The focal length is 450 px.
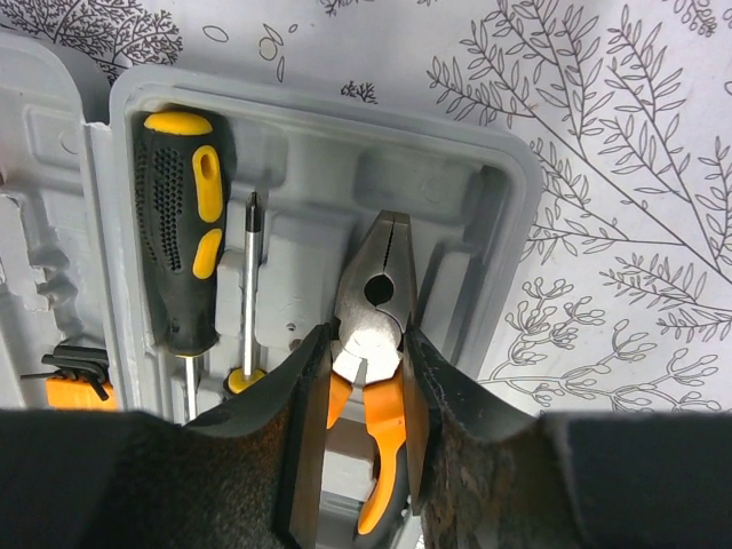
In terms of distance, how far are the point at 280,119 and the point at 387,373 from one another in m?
0.085

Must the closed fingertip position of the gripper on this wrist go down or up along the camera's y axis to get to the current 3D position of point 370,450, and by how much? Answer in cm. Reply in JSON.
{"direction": "down", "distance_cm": 4.8}

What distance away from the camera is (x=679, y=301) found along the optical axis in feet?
0.479

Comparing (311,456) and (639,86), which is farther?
(639,86)

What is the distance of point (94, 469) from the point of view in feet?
0.103

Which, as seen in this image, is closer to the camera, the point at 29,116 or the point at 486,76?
the point at 486,76

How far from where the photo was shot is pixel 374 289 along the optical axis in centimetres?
14.0

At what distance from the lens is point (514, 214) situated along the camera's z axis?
4.90 inches

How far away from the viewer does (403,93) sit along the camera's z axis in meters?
0.131

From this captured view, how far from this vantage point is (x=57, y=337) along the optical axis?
0.190 metres

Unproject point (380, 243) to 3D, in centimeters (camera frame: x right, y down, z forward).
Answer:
(0.3, -1.1, 13.6)

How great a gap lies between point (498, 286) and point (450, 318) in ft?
0.070

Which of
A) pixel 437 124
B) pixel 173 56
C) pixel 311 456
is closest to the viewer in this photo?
pixel 311 456

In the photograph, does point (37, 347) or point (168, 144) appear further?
point (37, 347)

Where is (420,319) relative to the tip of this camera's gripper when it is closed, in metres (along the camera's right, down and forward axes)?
(0.018, -0.005, 0.004)

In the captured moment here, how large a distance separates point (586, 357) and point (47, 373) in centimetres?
22.7

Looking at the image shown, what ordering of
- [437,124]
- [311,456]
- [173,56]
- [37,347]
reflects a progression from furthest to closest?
[37,347] > [173,56] > [437,124] > [311,456]

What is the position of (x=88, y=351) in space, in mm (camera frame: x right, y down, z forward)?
(-118, 30, 186)

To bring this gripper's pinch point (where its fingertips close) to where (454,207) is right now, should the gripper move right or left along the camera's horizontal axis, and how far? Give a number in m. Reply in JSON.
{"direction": "right", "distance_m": 0.027}

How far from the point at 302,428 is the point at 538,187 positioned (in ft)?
0.288

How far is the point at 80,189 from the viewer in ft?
0.519

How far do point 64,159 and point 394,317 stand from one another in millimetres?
126

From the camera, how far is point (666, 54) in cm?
11.6

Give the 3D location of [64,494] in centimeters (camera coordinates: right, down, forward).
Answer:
(-2.1, 1.5, 3.0)

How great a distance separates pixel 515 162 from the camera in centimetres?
11.8

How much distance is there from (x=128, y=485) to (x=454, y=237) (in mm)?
124

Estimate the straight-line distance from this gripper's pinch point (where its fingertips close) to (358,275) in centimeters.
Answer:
2.3
